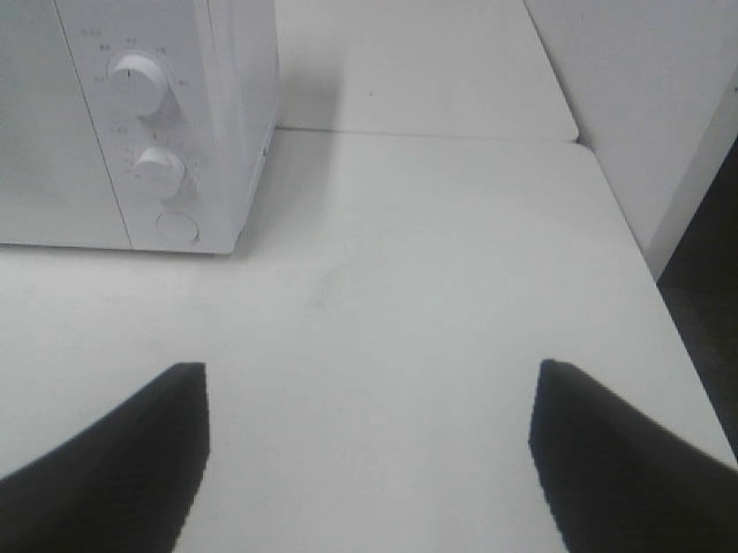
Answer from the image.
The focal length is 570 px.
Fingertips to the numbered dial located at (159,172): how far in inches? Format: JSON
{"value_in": 15}
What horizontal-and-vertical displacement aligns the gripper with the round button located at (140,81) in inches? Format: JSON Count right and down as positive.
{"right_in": -6, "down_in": -2}
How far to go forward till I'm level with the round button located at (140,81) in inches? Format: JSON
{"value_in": 13}
